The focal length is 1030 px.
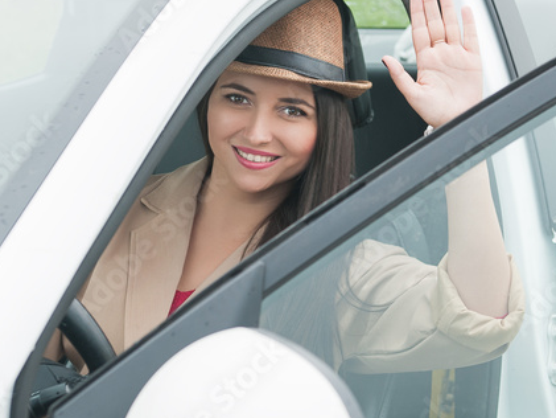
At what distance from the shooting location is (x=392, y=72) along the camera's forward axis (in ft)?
5.15

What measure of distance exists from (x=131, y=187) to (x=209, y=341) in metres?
0.24

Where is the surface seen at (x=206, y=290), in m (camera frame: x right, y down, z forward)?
(-0.07, 0.08, 1.03)

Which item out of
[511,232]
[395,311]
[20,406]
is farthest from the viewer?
[511,232]

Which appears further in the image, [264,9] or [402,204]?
[264,9]

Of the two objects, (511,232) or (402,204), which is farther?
(511,232)

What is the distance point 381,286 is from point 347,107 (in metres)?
0.73

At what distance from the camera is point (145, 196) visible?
76.6 inches

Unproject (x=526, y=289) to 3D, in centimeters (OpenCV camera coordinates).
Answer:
(33, 11, 138)

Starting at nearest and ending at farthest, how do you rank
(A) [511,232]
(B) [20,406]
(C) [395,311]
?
(B) [20,406] → (C) [395,311] → (A) [511,232]

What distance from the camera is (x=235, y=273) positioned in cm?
103

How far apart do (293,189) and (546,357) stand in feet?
2.30

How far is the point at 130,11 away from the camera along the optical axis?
1212mm

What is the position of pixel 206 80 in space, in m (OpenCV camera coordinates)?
(-0.08, -0.15, 1.21)

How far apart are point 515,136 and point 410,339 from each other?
27 cm

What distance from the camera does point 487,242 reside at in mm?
1279

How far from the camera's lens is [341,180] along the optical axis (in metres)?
1.82

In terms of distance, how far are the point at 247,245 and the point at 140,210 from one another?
0.22 meters

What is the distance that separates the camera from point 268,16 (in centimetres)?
131

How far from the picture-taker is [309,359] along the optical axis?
2.93ft

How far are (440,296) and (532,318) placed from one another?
149 mm

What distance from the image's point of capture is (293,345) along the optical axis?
0.91 metres

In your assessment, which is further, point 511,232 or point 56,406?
point 511,232
